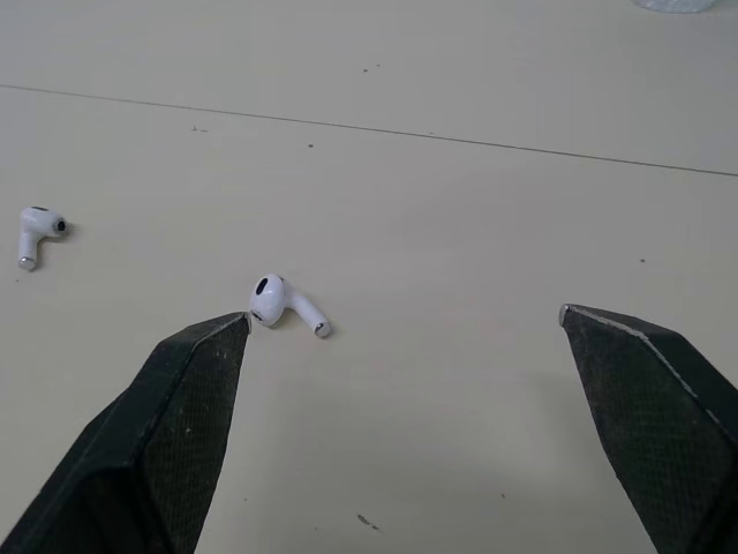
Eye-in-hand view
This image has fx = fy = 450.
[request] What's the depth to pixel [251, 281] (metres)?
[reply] 0.162 metres from the camera.
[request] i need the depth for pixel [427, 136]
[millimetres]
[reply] Its depth is about 219 millimetres.
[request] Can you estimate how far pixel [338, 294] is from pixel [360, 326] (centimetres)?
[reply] Roughly 1.6 centimetres.
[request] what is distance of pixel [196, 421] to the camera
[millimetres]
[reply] It's about 71 millimetres away.
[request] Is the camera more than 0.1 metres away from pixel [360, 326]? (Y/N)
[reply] Y
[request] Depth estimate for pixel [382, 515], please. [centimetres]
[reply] Its depth is about 9.8 centimetres.
